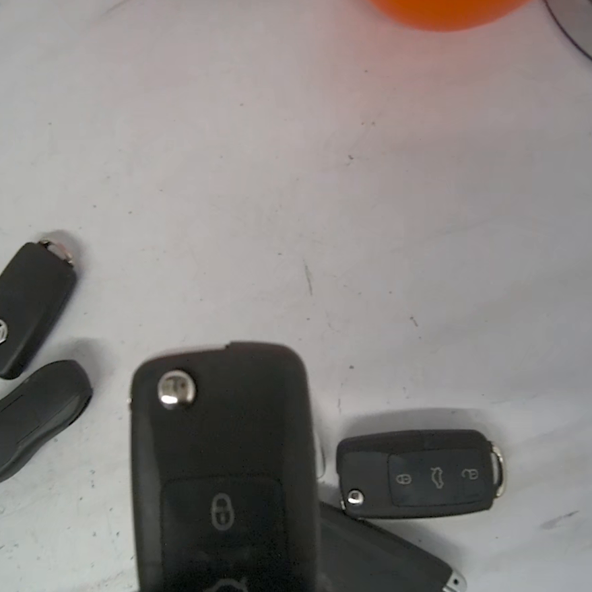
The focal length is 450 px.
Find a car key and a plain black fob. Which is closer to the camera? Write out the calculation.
Car key: at (222, 504), depth ≈ 8.0 cm
Plain black fob: at (18, 421), depth ≈ 21.4 cm
Depths: 8.0 < 21.4
Closer: car key
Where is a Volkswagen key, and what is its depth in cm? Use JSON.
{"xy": [23, 314], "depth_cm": 22.3}
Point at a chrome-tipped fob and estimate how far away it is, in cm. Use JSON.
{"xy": [388, 579], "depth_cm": 19.0}
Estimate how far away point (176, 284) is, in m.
0.23
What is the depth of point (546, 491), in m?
0.20
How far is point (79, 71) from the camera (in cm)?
25.0
